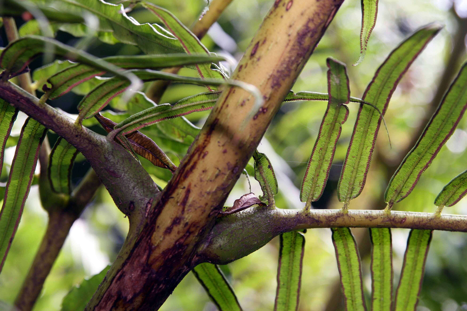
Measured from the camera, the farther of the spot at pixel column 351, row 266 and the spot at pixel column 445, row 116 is the spot at pixel column 351, row 266.
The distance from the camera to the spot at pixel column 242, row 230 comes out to 20.3 cm.
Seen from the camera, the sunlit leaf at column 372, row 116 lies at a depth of 20.7 cm.
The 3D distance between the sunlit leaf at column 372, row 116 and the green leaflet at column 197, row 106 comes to 8.2 cm.
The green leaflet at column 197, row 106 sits 20.8 cm from the camera.
